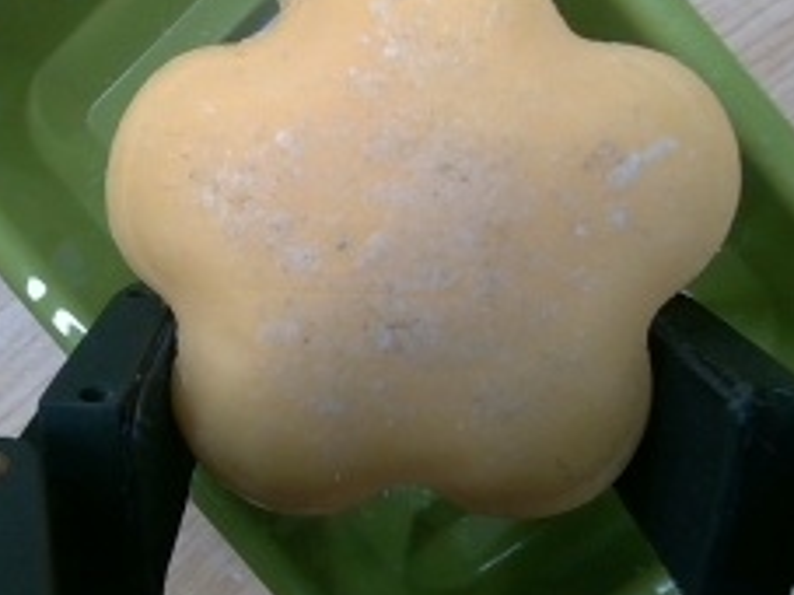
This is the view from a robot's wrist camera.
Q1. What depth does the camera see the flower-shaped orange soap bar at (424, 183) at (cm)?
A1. 6.8 cm

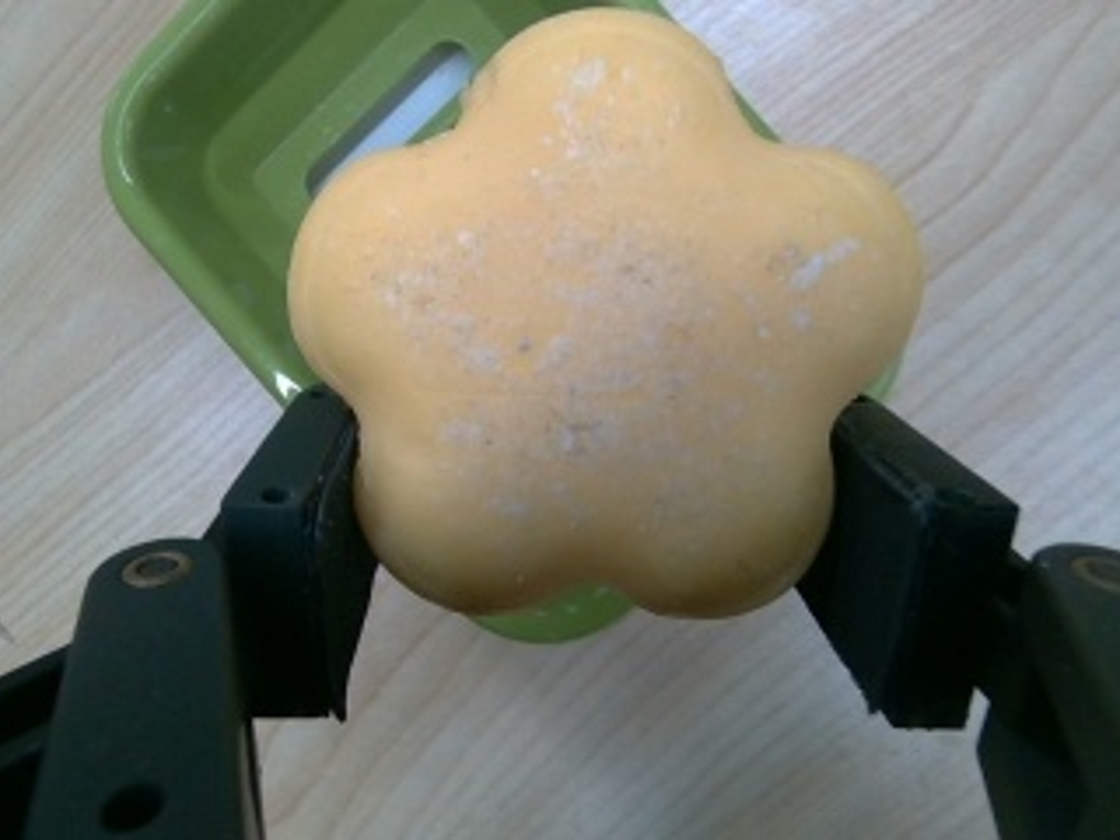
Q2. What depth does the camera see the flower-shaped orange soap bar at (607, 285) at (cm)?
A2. 6.9 cm

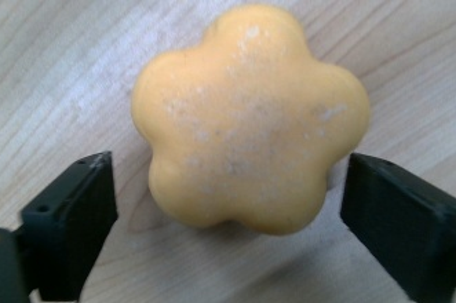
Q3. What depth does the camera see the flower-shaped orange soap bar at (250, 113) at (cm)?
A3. 7.0 cm

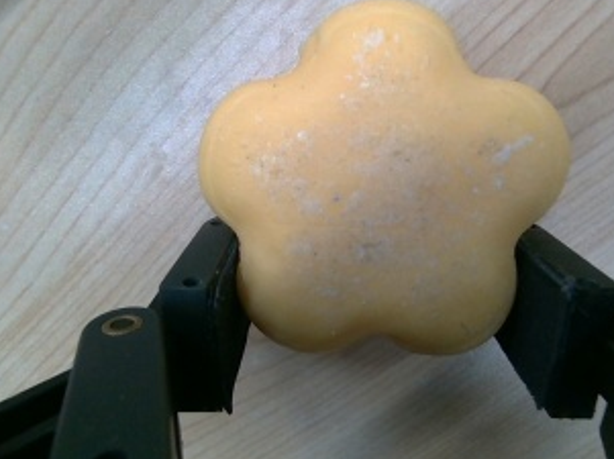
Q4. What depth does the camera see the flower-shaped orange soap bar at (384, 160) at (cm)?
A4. 6.8 cm

